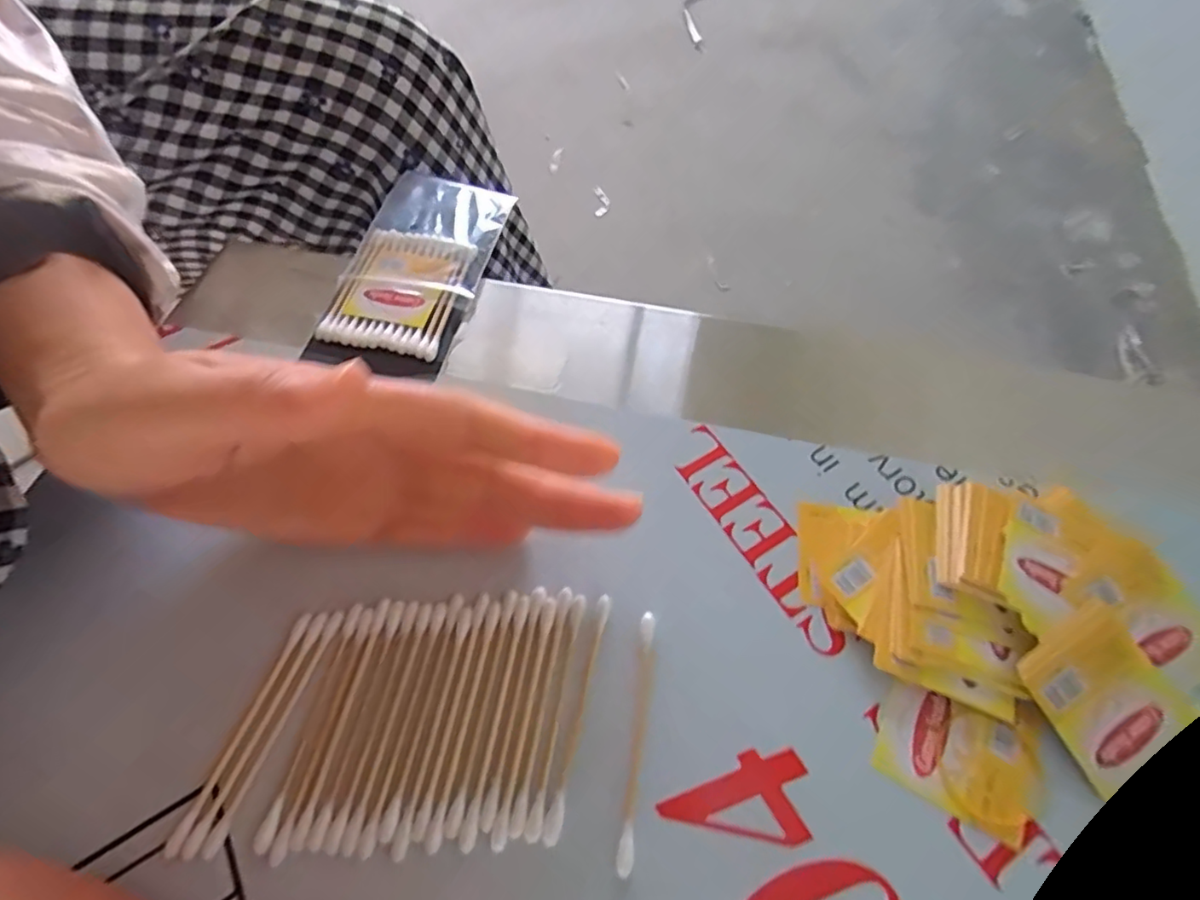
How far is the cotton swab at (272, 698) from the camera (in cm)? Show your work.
Edges: (327, 616), (184, 860)
Real size ≈ 8.7 cm
Size in pixels = √((327 − 184)² + (860 − 616)²) = 283 px
Focal length ≈ 590 px
Distance from the camera = focal length × real size / size in pixels = 590 × 8.7 / 283 = 18.1 cm
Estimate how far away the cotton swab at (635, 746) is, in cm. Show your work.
Edges: (650, 611), (623, 879)
Real size ≈ 8.2 cm
Size in pixels = √((650 − 623)² + (879 − 611)²) = 269 px
Distance from the camera = focal length × real size / size in pixels = 590 × 8.2 / 269 = 18.0 cm
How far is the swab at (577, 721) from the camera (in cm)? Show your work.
Edges: (604, 595), (549, 846)
Real size ≈ 8.0 cm
Size in pixels = √((604 − 549)² + (846 − 595)²) = 257 px
Distance from the camera = focal length × real size / size in pixels = 590 × 8.0 / 257 = 18.4 cm
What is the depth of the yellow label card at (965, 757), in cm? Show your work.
Edges: (873, 747), (1040, 788)
Real size ≈ 5.2 cm
Size in pixels = √((1040 − 873)² + (788 − 747)²) = 172 px
Distance from the camera = focal length × real size / size in pixels = 590 × 5.2 / 172 = 17.8 cm
